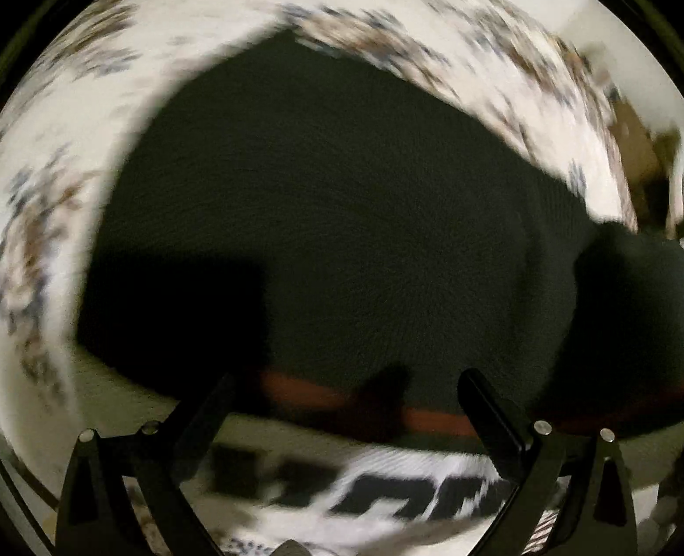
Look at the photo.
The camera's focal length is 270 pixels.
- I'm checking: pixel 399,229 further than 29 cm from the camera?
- No
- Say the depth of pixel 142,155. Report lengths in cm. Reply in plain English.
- I'd say 12.2 cm.
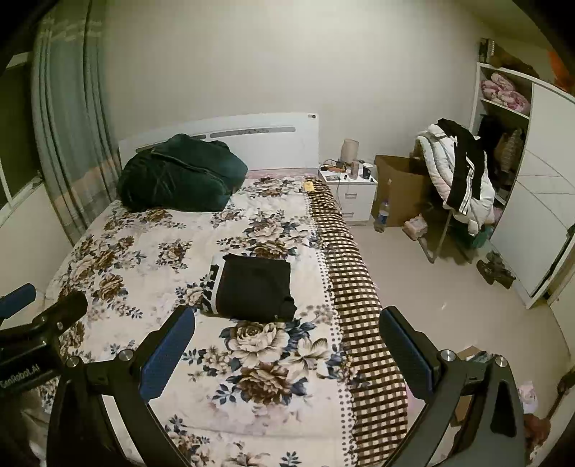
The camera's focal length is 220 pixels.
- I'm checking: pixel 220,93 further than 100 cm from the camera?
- Yes
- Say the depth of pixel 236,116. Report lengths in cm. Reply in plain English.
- I'd say 164.1 cm.
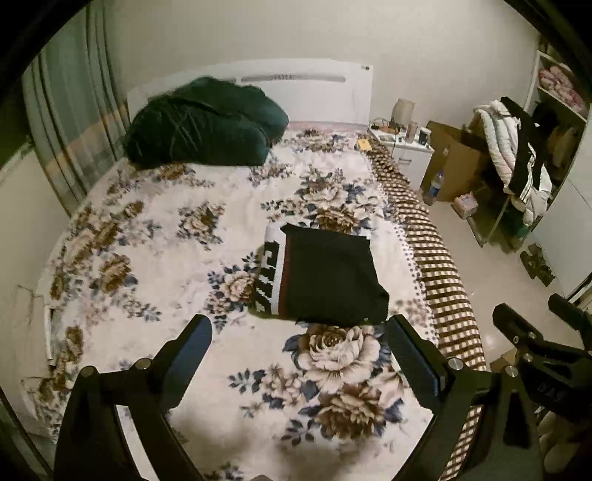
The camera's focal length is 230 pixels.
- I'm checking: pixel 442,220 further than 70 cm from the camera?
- Yes
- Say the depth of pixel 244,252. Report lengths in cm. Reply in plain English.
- I'd say 65.6 cm.
